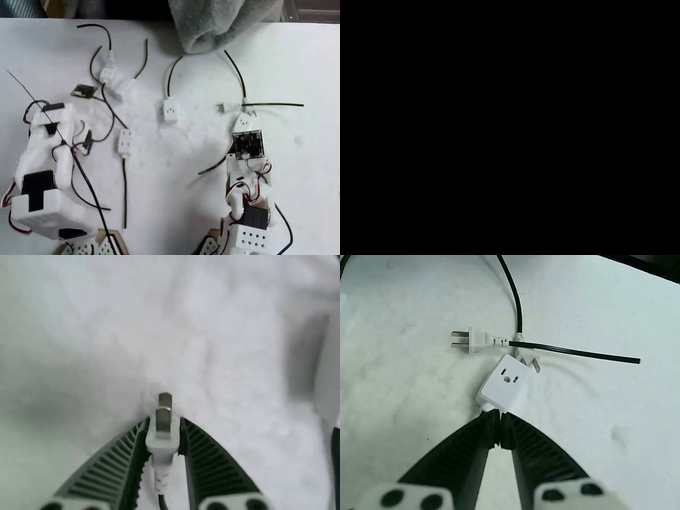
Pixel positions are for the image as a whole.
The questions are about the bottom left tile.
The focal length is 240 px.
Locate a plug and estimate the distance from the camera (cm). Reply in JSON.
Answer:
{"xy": [163, 438], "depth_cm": 11.1}

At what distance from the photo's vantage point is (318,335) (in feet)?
0.350

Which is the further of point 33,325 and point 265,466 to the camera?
point 265,466

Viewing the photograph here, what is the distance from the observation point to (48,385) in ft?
0.393

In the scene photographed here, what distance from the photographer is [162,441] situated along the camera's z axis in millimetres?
110

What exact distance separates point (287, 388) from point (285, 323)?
33 mm

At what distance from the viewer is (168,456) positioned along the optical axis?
0.113 m

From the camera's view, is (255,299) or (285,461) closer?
(255,299)

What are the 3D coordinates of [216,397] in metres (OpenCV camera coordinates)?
(0.025, 0.009, 0.122)

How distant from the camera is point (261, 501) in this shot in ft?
0.250

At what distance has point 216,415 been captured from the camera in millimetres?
126

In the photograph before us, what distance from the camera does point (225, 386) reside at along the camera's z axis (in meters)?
0.119

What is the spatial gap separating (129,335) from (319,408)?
10.0cm

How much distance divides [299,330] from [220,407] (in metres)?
0.050

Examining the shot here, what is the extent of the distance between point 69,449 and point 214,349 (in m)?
0.099

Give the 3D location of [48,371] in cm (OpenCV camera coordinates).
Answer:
(-5.6, -0.4, 11.6)

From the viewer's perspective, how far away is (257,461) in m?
0.142
